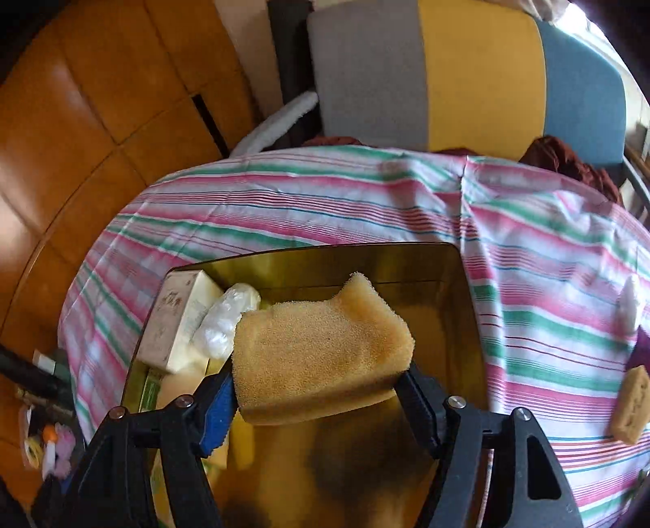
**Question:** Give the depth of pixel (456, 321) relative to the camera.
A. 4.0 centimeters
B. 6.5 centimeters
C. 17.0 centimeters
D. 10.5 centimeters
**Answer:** C

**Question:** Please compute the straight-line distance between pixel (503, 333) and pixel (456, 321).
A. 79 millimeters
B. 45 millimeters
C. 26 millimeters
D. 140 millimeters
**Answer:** B

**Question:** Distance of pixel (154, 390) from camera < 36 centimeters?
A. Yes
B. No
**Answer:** A

